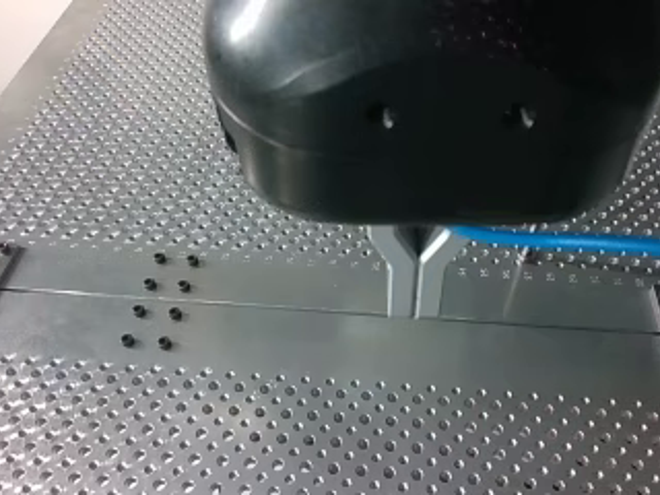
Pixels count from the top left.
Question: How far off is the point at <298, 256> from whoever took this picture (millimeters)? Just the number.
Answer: 584

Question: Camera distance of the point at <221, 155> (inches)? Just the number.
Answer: 27.0

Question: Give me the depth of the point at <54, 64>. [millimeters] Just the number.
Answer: 806

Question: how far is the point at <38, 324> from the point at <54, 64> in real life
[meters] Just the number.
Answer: 0.405

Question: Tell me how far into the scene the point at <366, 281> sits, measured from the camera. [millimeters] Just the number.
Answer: 562

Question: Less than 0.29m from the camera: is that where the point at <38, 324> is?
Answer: No

